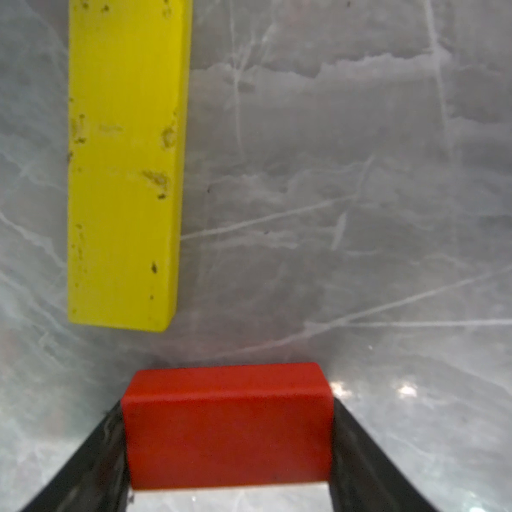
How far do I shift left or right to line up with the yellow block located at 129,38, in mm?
23mm to the left.
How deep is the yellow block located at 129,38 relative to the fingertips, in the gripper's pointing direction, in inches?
1.0in.
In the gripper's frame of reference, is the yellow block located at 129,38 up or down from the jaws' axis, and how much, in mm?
100mm up.
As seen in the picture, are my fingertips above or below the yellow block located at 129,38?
Below.
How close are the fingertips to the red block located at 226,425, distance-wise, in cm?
1.7cm.
